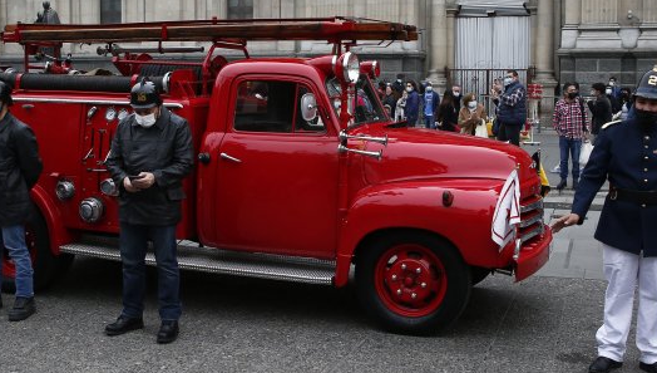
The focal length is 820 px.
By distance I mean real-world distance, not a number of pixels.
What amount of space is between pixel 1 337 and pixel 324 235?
8.57ft

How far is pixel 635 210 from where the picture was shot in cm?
549

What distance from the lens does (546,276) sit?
8304 mm

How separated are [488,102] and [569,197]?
12.0 meters

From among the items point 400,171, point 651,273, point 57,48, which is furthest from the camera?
point 57,48

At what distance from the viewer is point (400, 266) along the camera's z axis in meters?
6.39

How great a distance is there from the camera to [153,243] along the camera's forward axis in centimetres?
650

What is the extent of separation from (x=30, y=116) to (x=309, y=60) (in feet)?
9.13

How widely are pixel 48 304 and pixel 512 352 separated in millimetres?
4070

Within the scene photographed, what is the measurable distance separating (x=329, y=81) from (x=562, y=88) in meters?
17.2

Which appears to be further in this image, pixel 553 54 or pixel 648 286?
pixel 553 54

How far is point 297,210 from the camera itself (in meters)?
6.71

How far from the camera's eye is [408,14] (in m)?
24.9

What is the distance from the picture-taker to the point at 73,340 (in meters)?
6.36

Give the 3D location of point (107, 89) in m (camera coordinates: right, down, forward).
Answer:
(-2.02, -0.88, 7.49)

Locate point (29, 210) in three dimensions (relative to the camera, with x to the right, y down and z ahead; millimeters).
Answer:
(-2519, 197, 6977)

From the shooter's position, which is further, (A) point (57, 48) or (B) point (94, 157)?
(A) point (57, 48)

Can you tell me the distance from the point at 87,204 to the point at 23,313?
106 cm

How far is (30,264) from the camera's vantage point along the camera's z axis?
7.06 meters

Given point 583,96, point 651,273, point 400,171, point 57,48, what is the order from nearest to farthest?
point 651,273
point 400,171
point 57,48
point 583,96

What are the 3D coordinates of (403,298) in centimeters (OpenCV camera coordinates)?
(59, 87, 643)

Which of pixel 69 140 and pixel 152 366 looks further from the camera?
pixel 69 140

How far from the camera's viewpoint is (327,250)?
671 centimetres
